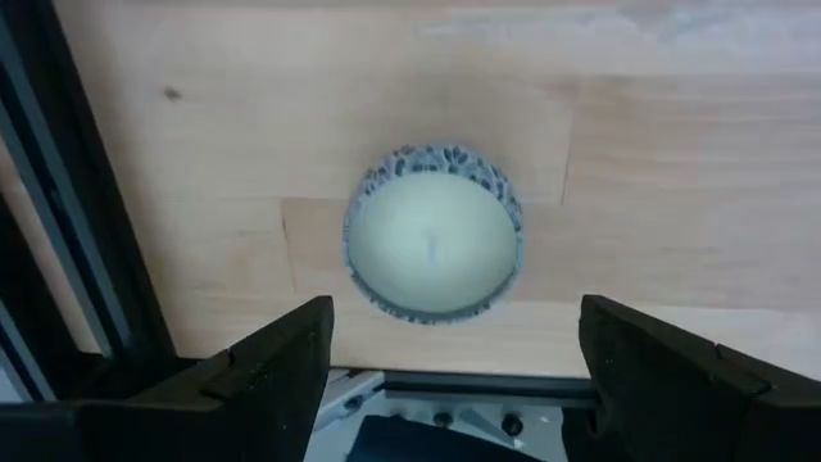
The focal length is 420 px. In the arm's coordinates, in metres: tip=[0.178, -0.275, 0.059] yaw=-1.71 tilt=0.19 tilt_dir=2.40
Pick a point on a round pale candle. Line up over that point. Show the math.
Round pale candle: pixel (431, 247)
Spot straight below the gripper: (455, 247)
Offset right in the picture ≈ -0.007 m
Offset up in the picture ≈ 0.000 m
Picture right, in the arm's axes = (cos(yaw), sin(yaw)) = (cos(-1.71), sin(-1.71)) = (-0.139, -0.990)
Picture up, in the arm's axes = (-sin(yaw), cos(yaw)) = (0.990, -0.139)
Move = offset right × picture right + offset up × picture up = -0.007 × (-0.139, -0.990) + 0.000 × (0.990, -0.139) = (0.001, 0.007) m
Goal = tip + move = (0.178, -0.275) + (0.001, 0.007) = (0.179, -0.268) m
Length of the move = √(0.001² + 0.007²) = 0.007 m
Lined up to begin with (within 0.02 m)? 0.007 < 0.02, so yes
